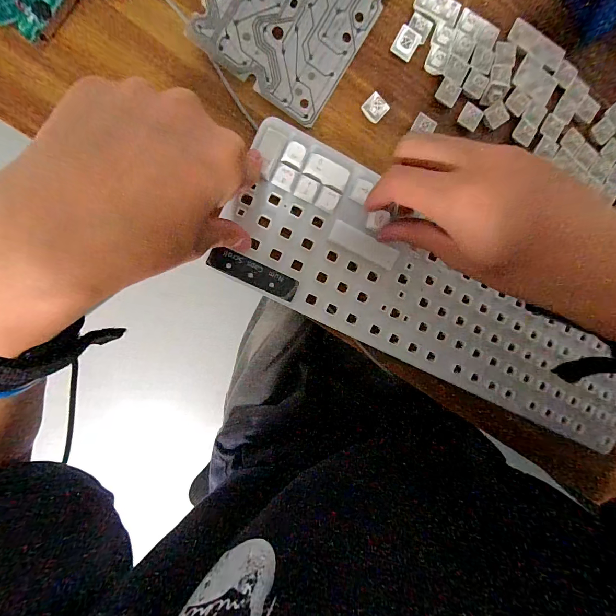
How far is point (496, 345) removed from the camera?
0.29 meters

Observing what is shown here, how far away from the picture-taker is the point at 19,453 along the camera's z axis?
255 millimetres

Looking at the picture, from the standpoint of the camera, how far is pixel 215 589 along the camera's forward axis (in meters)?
0.20

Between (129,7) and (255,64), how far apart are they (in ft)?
0.31

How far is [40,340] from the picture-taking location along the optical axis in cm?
14.8

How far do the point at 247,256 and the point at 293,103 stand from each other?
125 millimetres

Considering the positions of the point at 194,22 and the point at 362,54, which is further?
the point at 362,54

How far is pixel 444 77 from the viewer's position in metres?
0.26

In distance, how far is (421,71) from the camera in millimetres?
260

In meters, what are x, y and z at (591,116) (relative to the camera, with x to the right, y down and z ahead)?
(0.246, -0.166, 0.278)

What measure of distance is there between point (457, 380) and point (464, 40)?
280 millimetres

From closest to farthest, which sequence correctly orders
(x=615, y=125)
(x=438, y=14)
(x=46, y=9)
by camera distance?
(x=46, y=9) < (x=438, y=14) < (x=615, y=125)

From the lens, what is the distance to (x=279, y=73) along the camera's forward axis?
0.24m

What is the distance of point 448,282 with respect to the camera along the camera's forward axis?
27.4cm

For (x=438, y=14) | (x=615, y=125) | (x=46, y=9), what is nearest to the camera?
(x=46, y=9)

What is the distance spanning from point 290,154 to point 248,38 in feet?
0.30

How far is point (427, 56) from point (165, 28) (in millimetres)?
201

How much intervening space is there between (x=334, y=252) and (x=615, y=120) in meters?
0.28

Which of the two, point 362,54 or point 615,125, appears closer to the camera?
point 362,54

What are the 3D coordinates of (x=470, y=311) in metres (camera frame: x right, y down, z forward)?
(0.142, 0.003, 0.280)

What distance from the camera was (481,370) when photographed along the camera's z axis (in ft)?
0.95

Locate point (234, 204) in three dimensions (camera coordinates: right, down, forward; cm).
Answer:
(-5.6, -8.0, 24.5)
